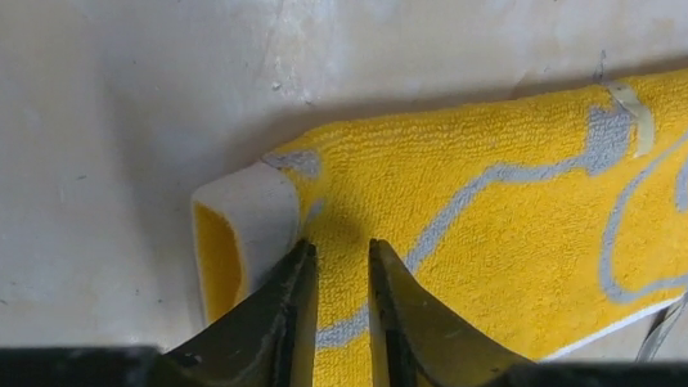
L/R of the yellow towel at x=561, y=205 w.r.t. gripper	right
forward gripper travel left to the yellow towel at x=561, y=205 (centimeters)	3.3
